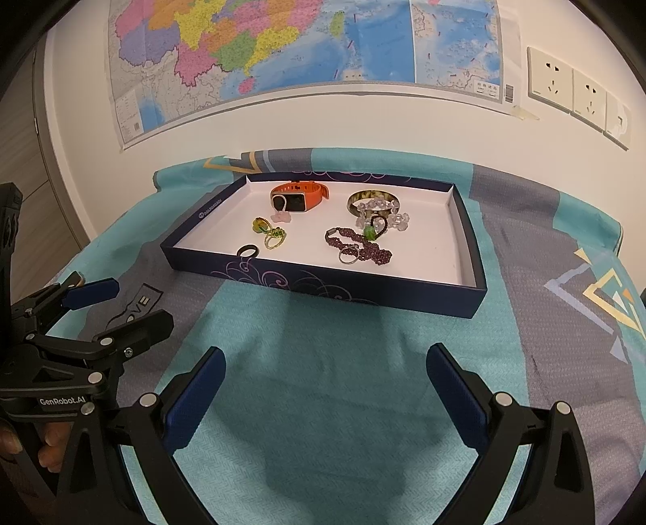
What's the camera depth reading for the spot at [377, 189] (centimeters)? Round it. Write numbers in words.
thirty centimetres
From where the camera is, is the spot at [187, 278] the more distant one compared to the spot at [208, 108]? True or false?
false
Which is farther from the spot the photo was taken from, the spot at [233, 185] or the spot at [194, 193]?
the spot at [194, 193]
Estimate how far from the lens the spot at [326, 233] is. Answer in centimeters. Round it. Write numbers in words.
twenty-five centimetres
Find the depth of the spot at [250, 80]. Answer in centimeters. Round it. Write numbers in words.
thirty-one centimetres
